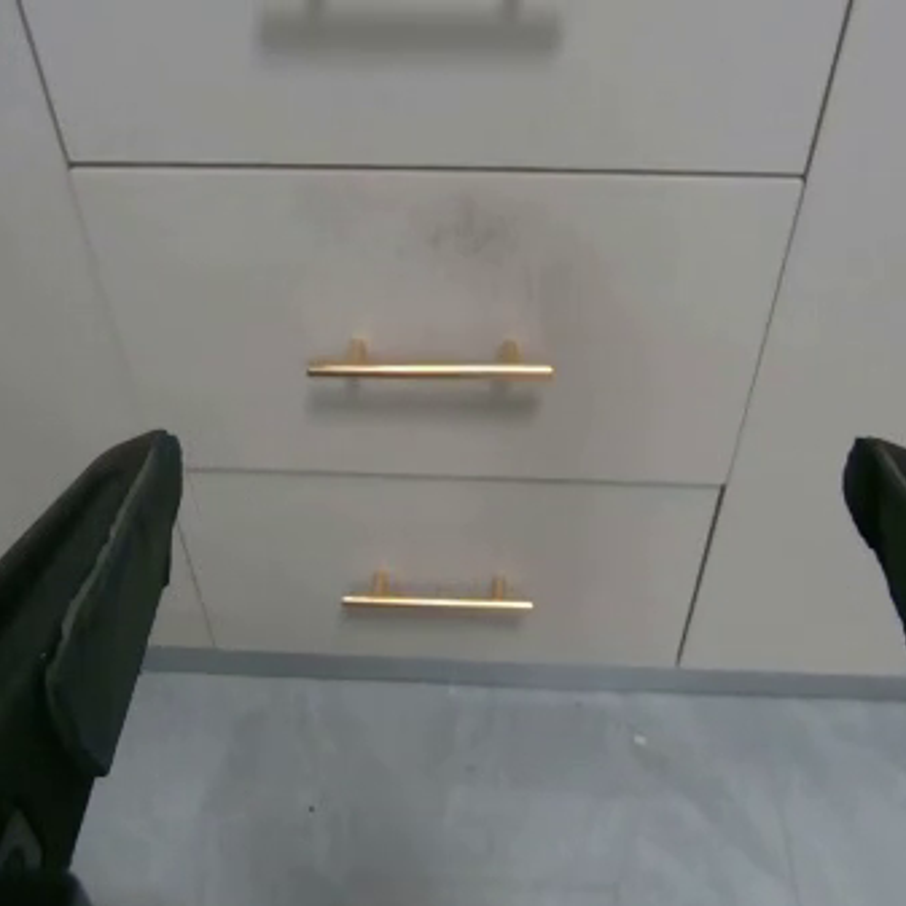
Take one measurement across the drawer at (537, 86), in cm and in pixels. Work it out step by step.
True size ≈ 37.7 cm
Endpoints: (49, 86), (824, 86)
Apparent size = 824 − 49 = 775 px
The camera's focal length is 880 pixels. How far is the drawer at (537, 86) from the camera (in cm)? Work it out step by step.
Distance = focal length × true size ÷ apparent size = 880 × 37.7 ÷ 775 = 42.8 cm
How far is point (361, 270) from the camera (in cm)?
49.0
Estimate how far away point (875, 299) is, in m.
0.479
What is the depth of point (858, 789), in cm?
74.8
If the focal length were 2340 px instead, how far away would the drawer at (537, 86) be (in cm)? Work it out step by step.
Distance = focal length × true size ÷ apparent size = 2340 × 37.7 ÷ 775 = 113.8 cm
